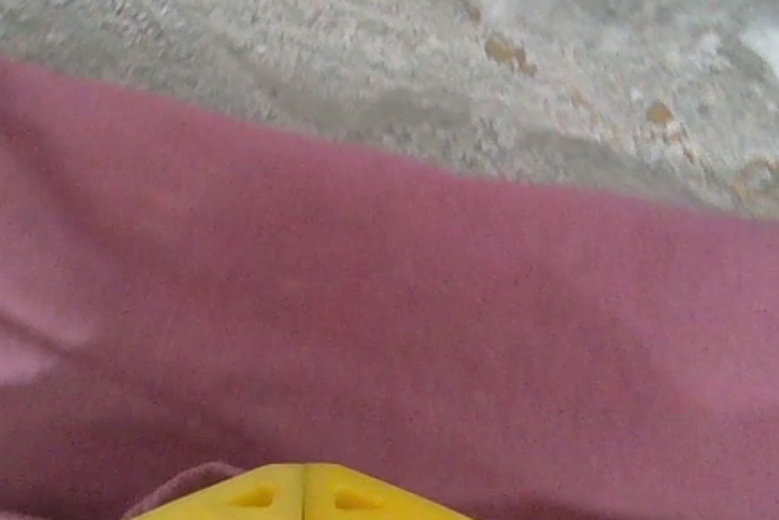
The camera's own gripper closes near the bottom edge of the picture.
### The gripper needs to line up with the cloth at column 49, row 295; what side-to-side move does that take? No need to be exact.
left 4 centimeters

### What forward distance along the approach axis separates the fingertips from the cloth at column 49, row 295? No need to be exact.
3 centimeters

